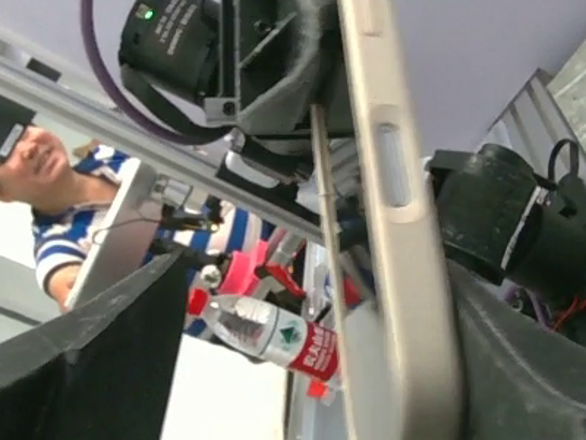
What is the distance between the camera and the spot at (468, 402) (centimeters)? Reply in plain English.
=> The camera is separated from the spot at (468, 402) by 10.8 cm.
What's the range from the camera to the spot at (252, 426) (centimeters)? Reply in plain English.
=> Looking through the camera, the spot at (252, 426) is about 325.2 cm away.
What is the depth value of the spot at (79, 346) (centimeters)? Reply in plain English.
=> The image puts the spot at (79, 346) at a depth of 9.3 cm.
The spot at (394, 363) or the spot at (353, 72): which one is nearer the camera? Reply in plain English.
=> When the spot at (394, 363) and the spot at (353, 72) are compared by distance to the camera, the closer is the spot at (394, 363).
